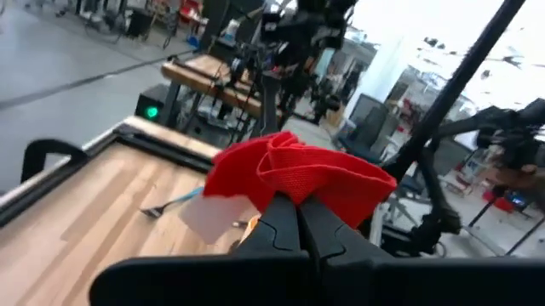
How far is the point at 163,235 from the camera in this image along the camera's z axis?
0.509 metres

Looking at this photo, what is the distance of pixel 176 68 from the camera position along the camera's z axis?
165.0cm

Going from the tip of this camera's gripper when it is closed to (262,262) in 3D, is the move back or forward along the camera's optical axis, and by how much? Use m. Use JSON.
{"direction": "back", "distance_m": 0.074}

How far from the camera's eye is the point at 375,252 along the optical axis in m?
0.060

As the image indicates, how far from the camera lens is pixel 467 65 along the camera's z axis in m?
0.657

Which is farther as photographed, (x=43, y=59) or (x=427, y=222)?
(x=43, y=59)

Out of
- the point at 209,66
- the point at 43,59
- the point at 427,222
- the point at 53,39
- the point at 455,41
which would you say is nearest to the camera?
the point at 427,222

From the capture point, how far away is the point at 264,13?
22.62 inches

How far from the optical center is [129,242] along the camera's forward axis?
464 mm

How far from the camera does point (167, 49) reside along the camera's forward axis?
564.6cm

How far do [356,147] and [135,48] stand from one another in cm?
416.8

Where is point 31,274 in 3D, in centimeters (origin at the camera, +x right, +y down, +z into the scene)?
(-32.0, 15.7, 36.0)

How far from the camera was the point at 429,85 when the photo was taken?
4465 mm

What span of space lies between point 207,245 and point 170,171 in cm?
24.7

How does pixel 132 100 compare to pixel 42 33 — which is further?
pixel 42 33

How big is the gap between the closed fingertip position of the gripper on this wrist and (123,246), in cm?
45.2

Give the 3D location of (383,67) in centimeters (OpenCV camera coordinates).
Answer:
(186.4, -150.0, 468.1)

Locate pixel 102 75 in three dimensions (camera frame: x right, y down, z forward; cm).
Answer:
(-206.1, -96.4, 327.9)

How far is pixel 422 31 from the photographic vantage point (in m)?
4.378

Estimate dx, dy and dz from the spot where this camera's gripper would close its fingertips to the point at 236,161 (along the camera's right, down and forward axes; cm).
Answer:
(-3.2, -1.6, 4.6)

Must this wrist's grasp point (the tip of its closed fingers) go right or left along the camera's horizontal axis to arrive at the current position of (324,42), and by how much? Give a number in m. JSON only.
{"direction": "right", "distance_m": 0.090}

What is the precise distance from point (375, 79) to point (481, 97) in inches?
63.22

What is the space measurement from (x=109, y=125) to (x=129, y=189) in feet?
7.167

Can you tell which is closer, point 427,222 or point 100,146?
point 100,146

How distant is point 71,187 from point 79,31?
494.8 cm

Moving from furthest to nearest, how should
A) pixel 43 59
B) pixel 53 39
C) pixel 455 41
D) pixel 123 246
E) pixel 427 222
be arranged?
1. pixel 455 41
2. pixel 53 39
3. pixel 43 59
4. pixel 427 222
5. pixel 123 246

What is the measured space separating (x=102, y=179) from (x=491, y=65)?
4574 millimetres
